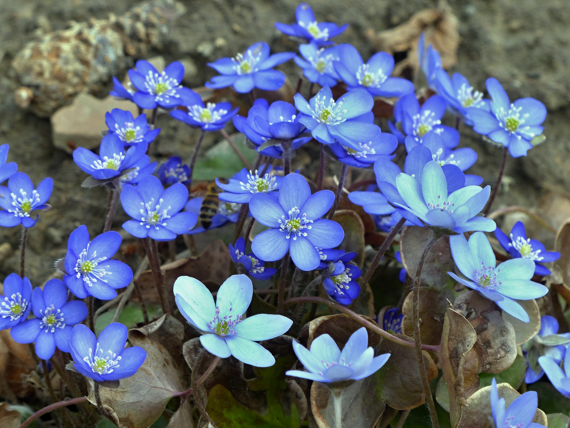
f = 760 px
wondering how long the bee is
1.5 cm
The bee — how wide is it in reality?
0.5 cm
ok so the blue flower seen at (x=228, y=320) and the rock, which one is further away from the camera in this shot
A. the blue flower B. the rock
B
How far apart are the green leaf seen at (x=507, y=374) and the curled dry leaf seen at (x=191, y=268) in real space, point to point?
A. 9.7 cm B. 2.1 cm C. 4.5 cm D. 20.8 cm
A
